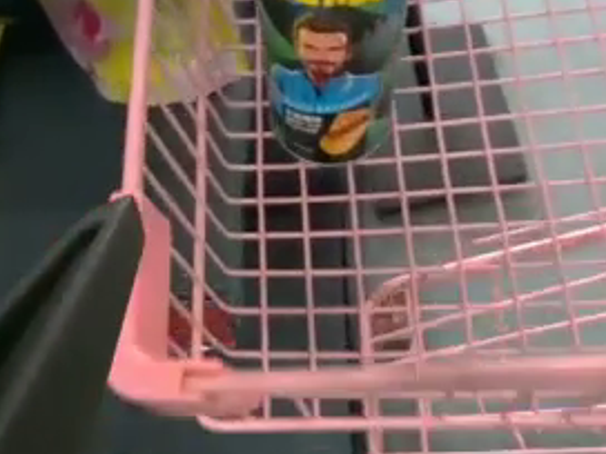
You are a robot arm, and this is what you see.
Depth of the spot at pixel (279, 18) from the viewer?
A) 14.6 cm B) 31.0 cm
B
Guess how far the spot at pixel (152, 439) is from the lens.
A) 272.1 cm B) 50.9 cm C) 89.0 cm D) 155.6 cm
C
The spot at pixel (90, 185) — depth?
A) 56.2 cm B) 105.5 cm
A
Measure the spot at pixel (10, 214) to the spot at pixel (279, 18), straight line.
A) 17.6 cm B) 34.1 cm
B
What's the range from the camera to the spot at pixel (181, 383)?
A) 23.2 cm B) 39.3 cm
A
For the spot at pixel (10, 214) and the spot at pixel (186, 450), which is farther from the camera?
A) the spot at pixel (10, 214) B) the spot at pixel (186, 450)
B
